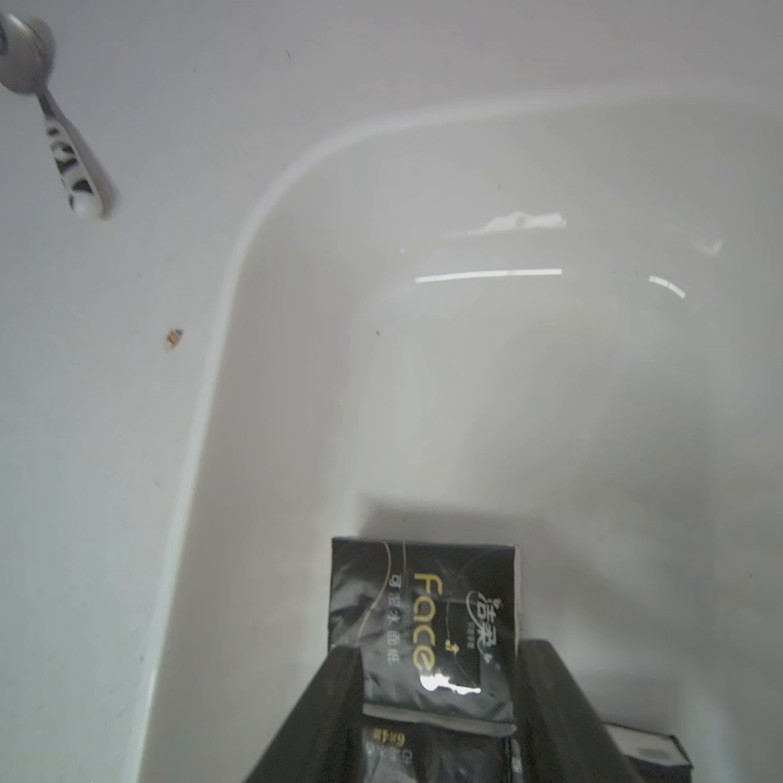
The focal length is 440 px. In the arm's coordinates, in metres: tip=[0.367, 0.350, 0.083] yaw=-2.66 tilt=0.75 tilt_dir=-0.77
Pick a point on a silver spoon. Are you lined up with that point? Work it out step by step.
Silver spoon: at (15, 53)
Spot straight below the gripper: (451, 616)
Error right in the picture: about -0.293 m
Error up in the picture: about 0.309 m
Picture right, in the arm's axes = (cos(yaw), sin(yaw)) = (cos(-2.66), sin(-2.66)) = (-0.886, -0.463)
Picture up, in the arm's axes = (-sin(yaw), cos(yaw)) = (0.463, -0.886)
Move = error right * picture right + error up * picture up = -0.293 * (-0.886, -0.463) + 0.309 * (0.463, -0.886) = (0.403, -0.138) m
New position = tip + move = (0.367, 0.350) + (0.403, -0.138) = (0.770, 0.212) m
Distance to move = sqrt(0.403^2 + (-0.138)^2) = 0.426 m
Lined up (within 0.02 m)? 0.426 >= 0.02, so no
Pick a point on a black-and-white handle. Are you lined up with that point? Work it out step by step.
Black-and-white handle: at (81, 188)
Spot straight below the gripper: (451, 616)
Error right in the picture: about -0.209 m
Error up in the picture: about 0.192 m
Picture right, in the arm's axes = (cos(yaw), sin(yaw)) = (cos(-2.66), sin(-2.66)) = (-0.886, -0.463)
Picture up, in the arm's axes = (-sin(yaw), cos(yaw)) = (0.463, -0.886)
Move = error right * picture right + error up * picture up = -0.209 * (-0.886, -0.463) + 0.192 * (0.463, -0.886) = (0.274, -0.073) m
New position = tip + move = (0.367, 0.350) + (0.274, -0.073) = (0.641, 0.277) m
Distance to move = sqrt(0.274^2 + (-0.073)^2) = 0.284 m
Lined up (within 0.02 m)? 0.284 >= 0.02, so no
